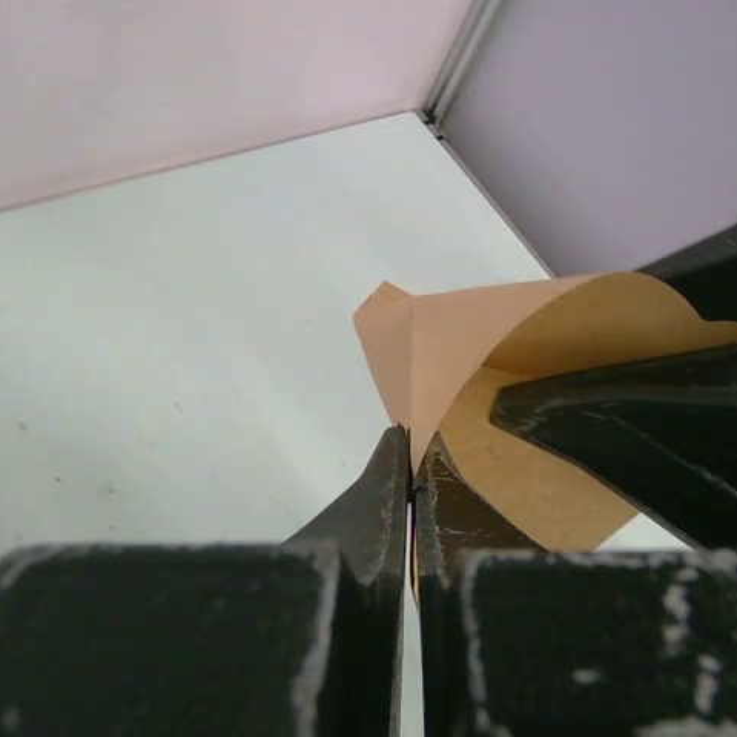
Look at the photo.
How far left/right must the TCP travel to sit in line with the paper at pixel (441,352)?
Right: 6mm.
Along the line the hand is pointing, how far ahead of the fingertips does the paper lie?
10mm.
